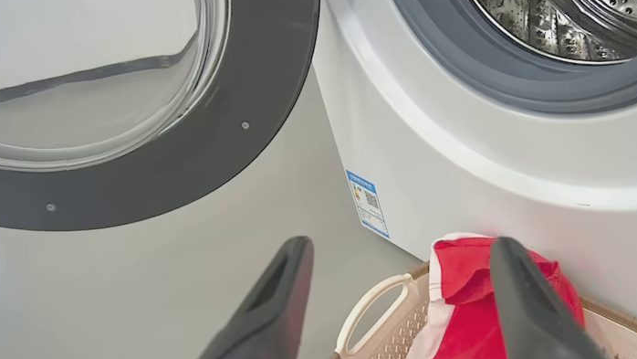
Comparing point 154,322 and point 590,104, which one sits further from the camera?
point 154,322

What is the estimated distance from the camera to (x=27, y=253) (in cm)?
90.8

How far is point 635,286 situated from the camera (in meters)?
0.320

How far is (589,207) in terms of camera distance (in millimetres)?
322

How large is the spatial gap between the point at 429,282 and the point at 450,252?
1.44 inches

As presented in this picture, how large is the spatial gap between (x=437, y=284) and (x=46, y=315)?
2.065 ft

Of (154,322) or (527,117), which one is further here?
(154,322)

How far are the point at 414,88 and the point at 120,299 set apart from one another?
56.2cm

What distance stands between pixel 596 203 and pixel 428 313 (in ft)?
0.626

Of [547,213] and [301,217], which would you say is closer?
[547,213]

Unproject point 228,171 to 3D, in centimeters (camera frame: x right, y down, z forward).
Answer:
(-9.3, -0.7, 49.1)

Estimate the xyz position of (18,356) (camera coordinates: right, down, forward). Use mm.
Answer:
(-416, 249, 676)

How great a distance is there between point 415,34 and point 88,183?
33.7 cm

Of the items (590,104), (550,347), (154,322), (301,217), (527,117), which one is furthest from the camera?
(301,217)

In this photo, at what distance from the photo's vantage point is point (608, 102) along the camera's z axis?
28.5 cm

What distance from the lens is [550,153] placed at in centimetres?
34.7

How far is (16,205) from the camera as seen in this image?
1.454ft

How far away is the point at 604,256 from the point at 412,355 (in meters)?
0.197

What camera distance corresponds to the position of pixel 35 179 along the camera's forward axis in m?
0.433

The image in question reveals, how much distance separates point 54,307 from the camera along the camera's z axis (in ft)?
2.464

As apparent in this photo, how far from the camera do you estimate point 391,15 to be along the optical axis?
0.423 m

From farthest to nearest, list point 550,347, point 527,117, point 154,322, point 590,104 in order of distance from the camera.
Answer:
point 154,322 > point 527,117 > point 590,104 > point 550,347

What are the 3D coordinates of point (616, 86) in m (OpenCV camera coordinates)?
(0.202, -0.063, 0.273)
